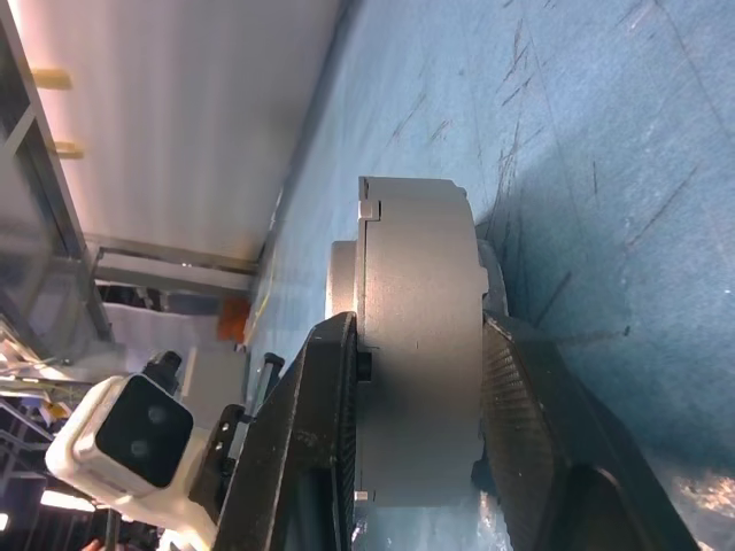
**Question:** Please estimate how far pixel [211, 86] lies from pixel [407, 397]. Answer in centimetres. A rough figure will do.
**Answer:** 67 centimetres.

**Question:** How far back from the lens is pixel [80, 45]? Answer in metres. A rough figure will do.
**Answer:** 0.60 metres.

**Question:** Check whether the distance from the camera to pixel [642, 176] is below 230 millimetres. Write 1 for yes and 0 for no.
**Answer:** 1

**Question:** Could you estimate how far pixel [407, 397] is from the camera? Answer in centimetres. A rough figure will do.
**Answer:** 9 centimetres.

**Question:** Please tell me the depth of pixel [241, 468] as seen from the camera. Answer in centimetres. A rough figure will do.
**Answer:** 6 centimetres.

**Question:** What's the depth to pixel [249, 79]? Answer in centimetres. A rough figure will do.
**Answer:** 63 centimetres.

